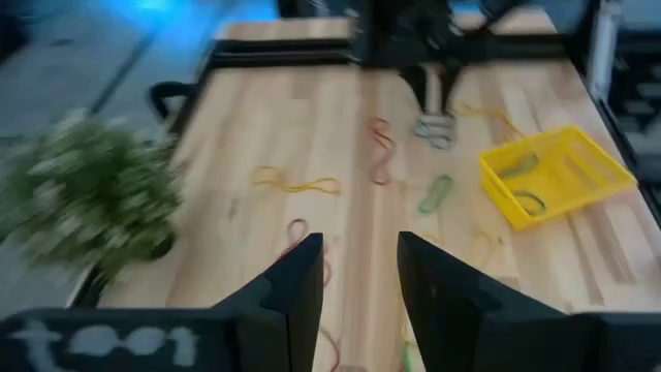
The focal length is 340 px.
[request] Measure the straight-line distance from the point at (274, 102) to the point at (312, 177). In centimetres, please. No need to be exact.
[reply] 20
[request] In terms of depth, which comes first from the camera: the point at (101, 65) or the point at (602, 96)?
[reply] point at (602, 96)
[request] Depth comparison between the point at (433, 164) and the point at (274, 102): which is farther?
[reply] point at (274, 102)
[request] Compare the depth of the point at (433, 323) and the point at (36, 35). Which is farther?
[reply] point at (36, 35)
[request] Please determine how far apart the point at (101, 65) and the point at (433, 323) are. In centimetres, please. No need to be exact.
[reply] 303
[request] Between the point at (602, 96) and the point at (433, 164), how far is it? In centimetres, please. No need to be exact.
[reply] 33
